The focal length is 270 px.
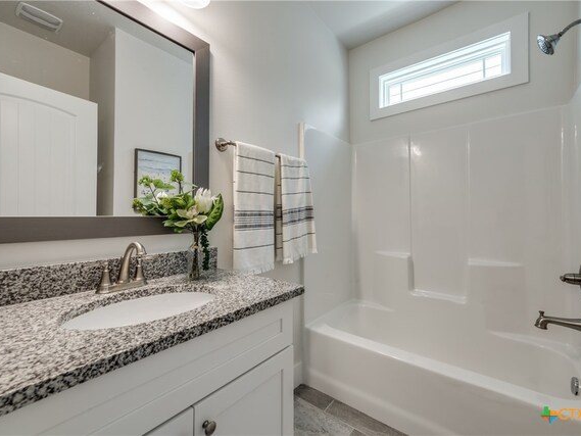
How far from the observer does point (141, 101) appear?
41.3 inches

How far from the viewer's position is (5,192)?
2.55 ft

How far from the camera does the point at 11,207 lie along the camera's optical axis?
2.57 ft

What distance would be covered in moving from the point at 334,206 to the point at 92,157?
1540mm

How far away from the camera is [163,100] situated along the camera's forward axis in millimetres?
1115

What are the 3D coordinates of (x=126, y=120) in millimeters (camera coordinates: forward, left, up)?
(1003, 600, 355)

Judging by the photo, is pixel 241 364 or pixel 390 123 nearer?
pixel 241 364

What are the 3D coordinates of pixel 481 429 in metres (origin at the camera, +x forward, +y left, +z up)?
(1.12, -0.83, -0.91)

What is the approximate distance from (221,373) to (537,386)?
5.96 ft

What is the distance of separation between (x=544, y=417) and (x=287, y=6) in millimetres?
2443

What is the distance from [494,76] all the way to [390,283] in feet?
5.29

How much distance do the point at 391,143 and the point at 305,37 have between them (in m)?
0.99

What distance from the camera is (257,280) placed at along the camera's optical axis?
1021mm

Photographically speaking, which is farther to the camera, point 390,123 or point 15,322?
point 390,123

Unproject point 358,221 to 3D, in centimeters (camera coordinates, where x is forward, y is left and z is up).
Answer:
(227, -59, -3)

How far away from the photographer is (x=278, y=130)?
1.62 meters

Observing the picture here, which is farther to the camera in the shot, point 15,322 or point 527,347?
point 527,347

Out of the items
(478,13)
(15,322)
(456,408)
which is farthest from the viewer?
(478,13)

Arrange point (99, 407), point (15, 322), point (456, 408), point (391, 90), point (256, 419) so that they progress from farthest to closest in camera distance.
1. point (391, 90)
2. point (456, 408)
3. point (256, 419)
4. point (15, 322)
5. point (99, 407)

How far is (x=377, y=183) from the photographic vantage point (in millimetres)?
2170

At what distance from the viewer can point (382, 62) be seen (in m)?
2.20

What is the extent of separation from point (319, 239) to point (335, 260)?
0.27 m

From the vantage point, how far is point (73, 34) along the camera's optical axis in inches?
35.5
